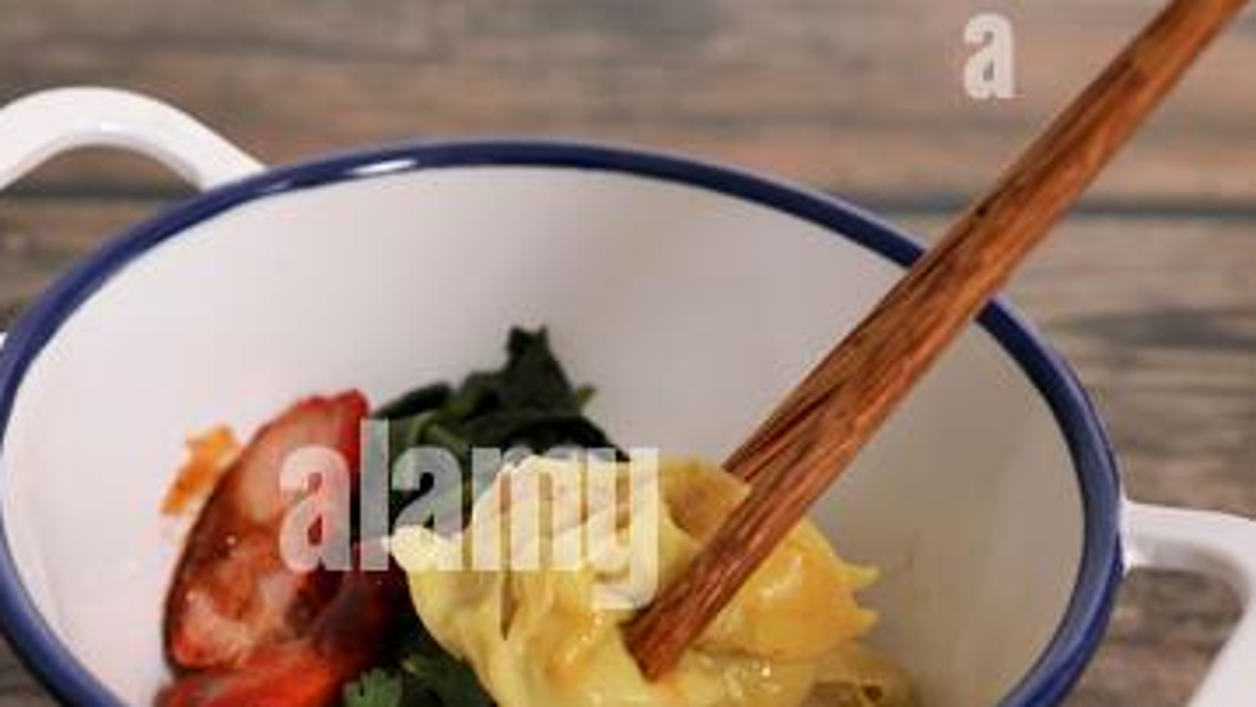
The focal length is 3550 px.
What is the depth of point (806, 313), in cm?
53.0
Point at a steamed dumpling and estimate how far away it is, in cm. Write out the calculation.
Position in the image: (600, 589)
Edge pixels: (397, 558), (855, 638)
Size in the image = √((855 - 397)² + (638 - 558)²) = 465 px
Real size ≈ 6.4 cm
Distance from the camera = focal length × real size / size in the image = 3550 × 6.4 / 465 = 48.9 cm
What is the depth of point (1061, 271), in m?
0.632
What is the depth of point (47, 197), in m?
0.651
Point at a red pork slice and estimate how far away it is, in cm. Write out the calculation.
Position in the image: (246, 544)
Edge pixels: (197, 666), (330, 397)
Size in the image = √((330 - 197)² + (666 - 397)²) = 300 px
Real size ≈ 4.4 cm
Distance from the camera = focal length × real size / size in the image = 3550 × 4.4 / 300 = 52.1 cm
